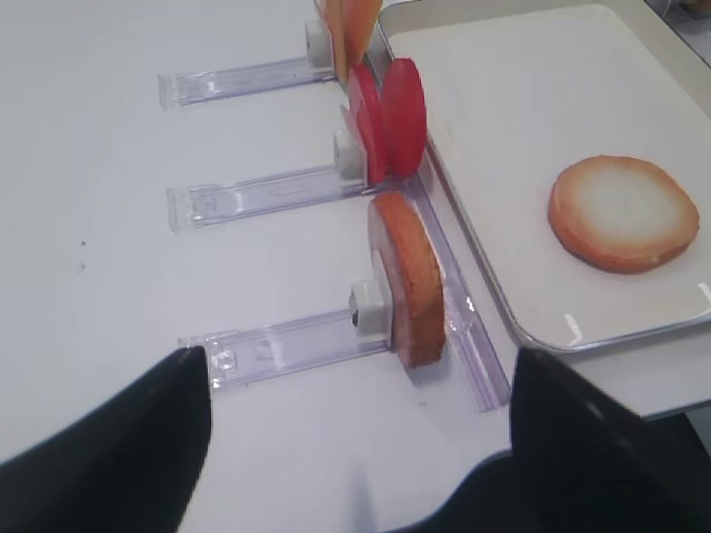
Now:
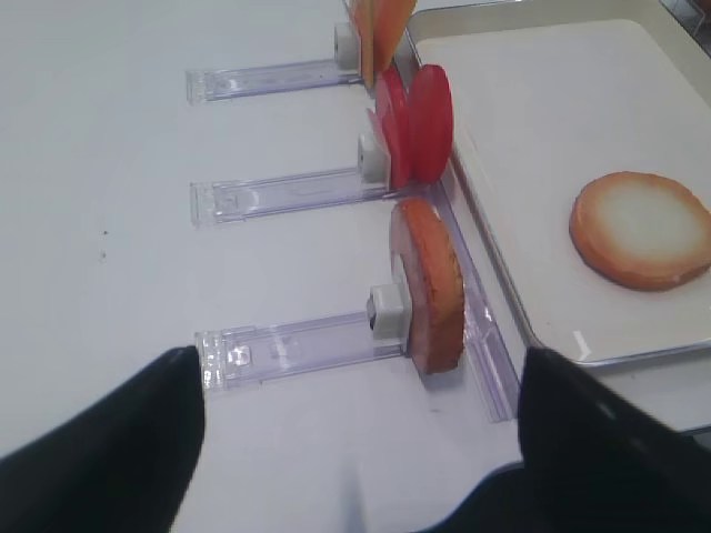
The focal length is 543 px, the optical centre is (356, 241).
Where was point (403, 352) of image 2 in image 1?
[388, 347]
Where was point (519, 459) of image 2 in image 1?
[509, 447]
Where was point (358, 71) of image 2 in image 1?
[331, 68]
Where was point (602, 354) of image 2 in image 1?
[586, 338]
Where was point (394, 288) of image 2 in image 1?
[375, 283]
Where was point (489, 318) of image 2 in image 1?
[471, 308]
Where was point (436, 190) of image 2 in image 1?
[413, 183]
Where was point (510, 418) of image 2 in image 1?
[497, 406]
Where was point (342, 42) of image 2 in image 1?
[314, 40]
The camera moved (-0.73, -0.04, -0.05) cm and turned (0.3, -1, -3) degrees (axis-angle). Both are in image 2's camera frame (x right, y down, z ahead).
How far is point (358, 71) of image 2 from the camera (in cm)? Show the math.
Same point in image 1: (331, 68)
Lens distortion: small
With the camera's turn undone = (331, 68) rotated by (-0.3, 1, 3) degrees = (350, 70)
Shift in x = 350 − 358 = -8 px, too small to triangulate
Depth by eye ≈ 47.4 cm
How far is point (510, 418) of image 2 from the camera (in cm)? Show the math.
Same point in image 1: (497, 406)
Lens distortion: small
With the camera's turn undone = (497, 406) rotated by (-0.3, 1, 3) degrees = (498, 417)
Shift in x = 498 − 510 = -12 px
Pixels from centre = 498 − 356 = 142 px
Depth = (focal length × move right − pixels from centre × move ahead) / shift = (543 × (-0.73) − 142 × (-0.05)) / (-12) = (-396.39 − (-7.1)) / (-12) = -389.29 / (-12) = 32.4 cm
